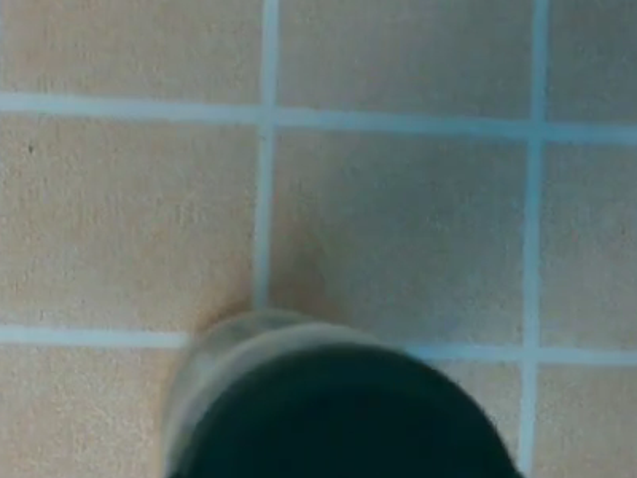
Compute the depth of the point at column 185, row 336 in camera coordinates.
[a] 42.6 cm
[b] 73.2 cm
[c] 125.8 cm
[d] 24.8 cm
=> d
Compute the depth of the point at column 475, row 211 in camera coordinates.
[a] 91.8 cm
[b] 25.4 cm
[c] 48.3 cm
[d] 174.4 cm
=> b
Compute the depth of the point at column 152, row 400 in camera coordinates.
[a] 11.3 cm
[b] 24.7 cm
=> b
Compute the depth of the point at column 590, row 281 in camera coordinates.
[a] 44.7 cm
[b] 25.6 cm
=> b
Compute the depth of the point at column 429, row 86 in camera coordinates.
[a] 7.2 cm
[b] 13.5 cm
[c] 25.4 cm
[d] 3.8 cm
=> c
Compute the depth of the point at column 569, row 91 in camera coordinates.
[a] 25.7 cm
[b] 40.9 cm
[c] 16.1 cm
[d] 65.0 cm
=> a
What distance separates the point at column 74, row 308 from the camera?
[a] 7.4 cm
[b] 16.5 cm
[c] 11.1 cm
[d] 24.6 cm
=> d
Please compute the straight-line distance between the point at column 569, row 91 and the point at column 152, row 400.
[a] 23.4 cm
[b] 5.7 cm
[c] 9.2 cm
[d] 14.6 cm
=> c
